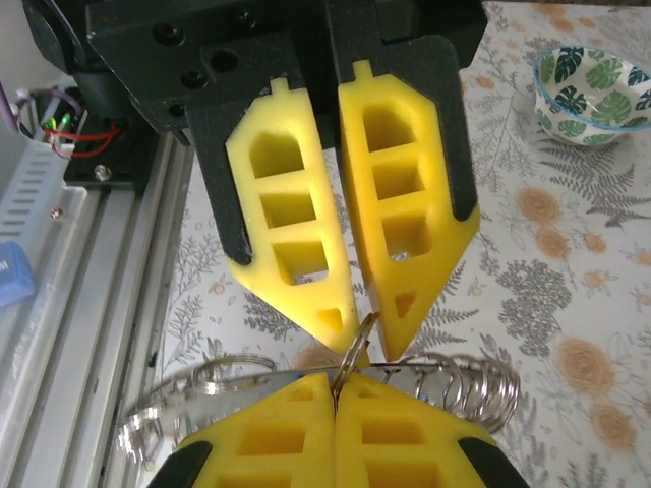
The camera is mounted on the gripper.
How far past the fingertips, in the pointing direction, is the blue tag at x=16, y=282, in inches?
6.8 inches.
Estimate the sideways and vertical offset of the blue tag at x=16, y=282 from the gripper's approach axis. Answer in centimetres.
22.1 centimetres left / 7.1 centimetres down.
